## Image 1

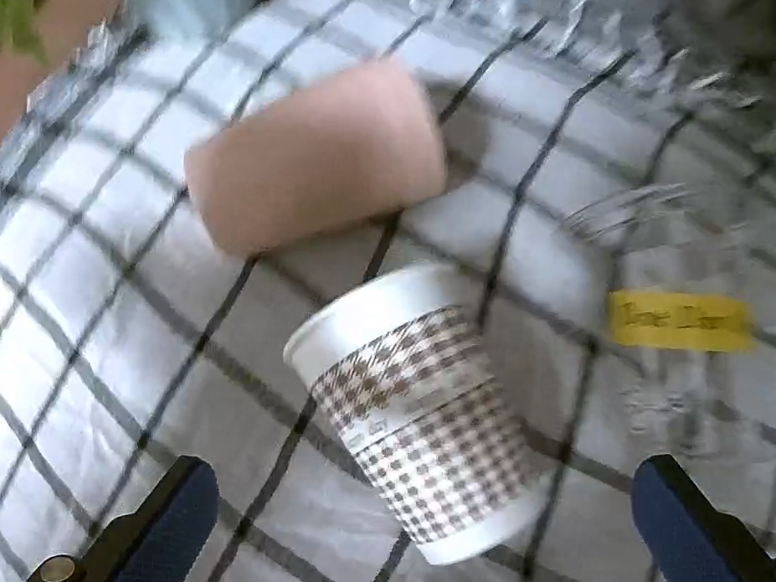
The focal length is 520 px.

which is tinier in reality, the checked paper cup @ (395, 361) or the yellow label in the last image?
The yellow label.

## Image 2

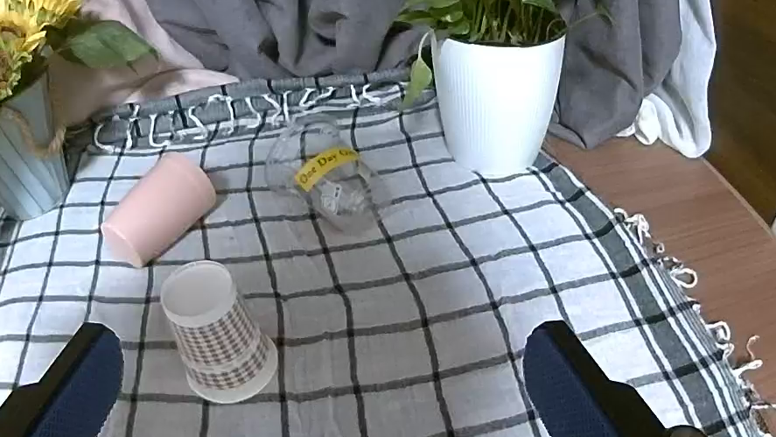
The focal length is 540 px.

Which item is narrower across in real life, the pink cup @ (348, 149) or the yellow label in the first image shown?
The yellow label.

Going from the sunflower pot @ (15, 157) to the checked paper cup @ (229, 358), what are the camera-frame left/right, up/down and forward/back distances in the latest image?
28.6 cm to the right, 15.1 cm down and 18.7 cm back.

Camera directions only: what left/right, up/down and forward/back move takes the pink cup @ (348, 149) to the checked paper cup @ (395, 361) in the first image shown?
2.2 cm to the right, 8.4 cm down and 4.4 cm back.

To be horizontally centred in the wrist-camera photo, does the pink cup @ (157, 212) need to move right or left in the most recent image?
Right.

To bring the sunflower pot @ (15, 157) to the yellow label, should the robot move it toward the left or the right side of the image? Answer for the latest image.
Right.

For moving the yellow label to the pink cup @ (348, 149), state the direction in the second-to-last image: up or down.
Up.

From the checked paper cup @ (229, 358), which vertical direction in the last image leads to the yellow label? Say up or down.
Up.

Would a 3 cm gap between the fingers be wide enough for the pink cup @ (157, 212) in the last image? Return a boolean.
False

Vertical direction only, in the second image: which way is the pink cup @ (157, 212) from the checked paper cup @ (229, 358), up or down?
Up.

